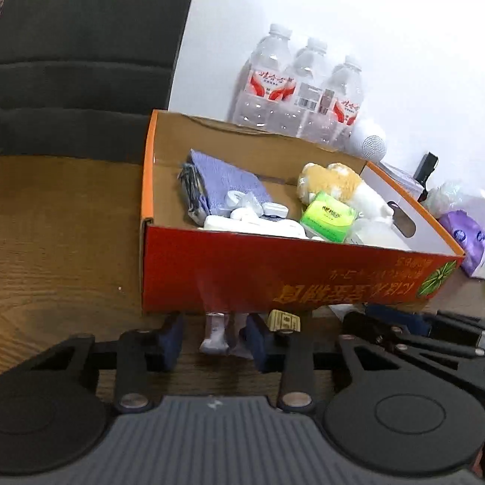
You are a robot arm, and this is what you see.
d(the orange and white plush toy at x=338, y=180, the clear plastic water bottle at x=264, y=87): 170 mm.
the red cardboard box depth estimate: 147 mm.
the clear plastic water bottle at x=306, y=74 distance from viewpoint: 356 mm.
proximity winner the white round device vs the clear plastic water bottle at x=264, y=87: The clear plastic water bottle.
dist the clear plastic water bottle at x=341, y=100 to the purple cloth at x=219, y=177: 260 mm.
